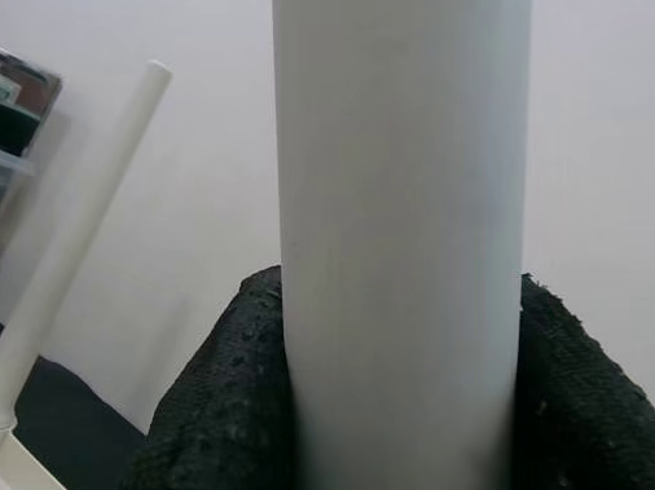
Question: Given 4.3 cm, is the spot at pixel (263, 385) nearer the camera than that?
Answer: No.

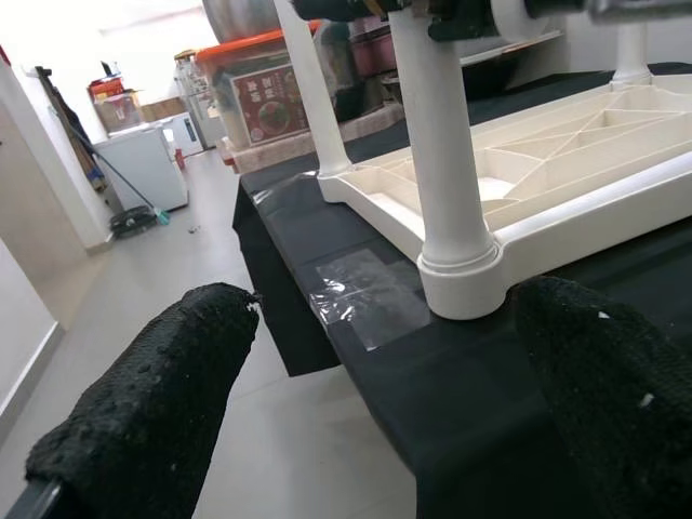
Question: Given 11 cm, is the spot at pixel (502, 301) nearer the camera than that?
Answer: No.

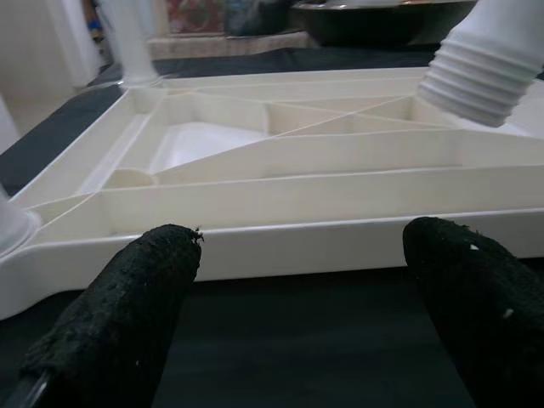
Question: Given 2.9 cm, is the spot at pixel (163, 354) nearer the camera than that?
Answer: No.

